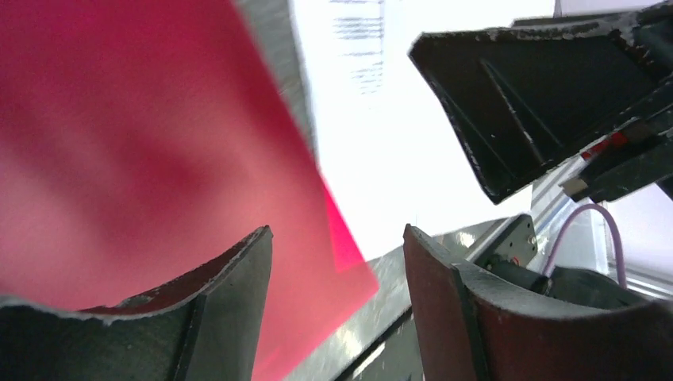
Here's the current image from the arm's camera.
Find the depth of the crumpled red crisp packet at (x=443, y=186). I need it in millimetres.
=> not in frame
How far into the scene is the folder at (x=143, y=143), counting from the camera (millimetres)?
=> 208 mm
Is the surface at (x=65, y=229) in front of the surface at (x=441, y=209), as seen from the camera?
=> yes
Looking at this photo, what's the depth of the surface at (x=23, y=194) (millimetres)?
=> 183 mm
